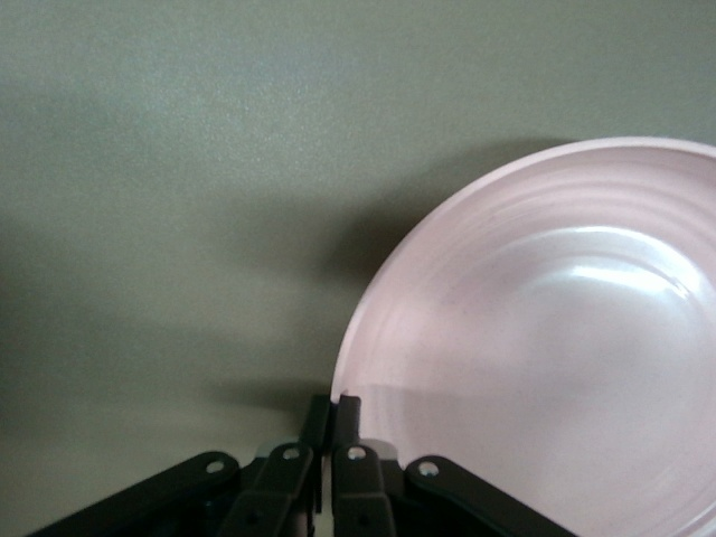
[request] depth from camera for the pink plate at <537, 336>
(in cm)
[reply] 17.5
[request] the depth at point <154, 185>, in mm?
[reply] 161
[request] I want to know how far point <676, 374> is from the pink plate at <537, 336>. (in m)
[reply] 0.061
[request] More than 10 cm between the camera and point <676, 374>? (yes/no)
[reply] Yes.
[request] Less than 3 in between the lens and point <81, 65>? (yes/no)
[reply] No.
